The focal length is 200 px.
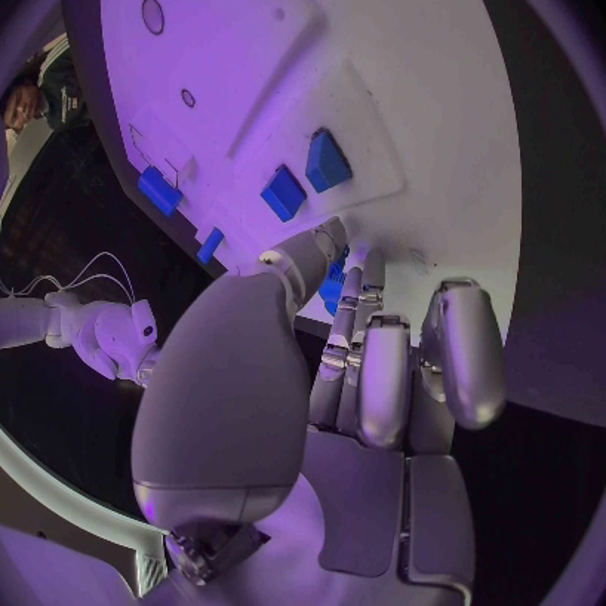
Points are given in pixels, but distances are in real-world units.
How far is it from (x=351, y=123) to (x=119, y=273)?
43.55 inches

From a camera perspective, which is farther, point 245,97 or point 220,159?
point 220,159

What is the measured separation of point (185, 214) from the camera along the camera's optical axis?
288 mm

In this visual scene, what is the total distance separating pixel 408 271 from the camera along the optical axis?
129 mm

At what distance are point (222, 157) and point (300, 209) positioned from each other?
0.221 feet

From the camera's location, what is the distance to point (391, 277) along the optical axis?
144 millimetres

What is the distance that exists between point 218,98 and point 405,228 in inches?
4.88

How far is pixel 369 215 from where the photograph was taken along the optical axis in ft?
0.372

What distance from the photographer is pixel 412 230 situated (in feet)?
0.337

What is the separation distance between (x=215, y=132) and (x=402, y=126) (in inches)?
4.58

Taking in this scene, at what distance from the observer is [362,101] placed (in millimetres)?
65

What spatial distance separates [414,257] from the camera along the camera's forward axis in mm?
115

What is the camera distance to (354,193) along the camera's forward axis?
0.328 feet

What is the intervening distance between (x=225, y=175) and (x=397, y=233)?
0.145 meters

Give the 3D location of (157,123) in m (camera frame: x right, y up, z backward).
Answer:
(-0.129, 0.132, -0.127)

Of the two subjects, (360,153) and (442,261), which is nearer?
(360,153)

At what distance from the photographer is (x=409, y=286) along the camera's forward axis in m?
0.138

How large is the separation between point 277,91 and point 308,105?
0.021 metres

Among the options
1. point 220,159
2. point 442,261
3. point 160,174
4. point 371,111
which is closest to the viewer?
point 371,111

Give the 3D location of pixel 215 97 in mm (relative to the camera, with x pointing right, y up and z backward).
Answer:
(-50, 97, -89)

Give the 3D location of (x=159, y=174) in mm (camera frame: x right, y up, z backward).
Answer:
(-187, 139, -205)

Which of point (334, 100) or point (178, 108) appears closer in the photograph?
point (334, 100)

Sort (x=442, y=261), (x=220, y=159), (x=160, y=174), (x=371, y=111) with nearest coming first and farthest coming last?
(x=371, y=111)
(x=442, y=261)
(x=220, y=159)
(x=160, y=174)
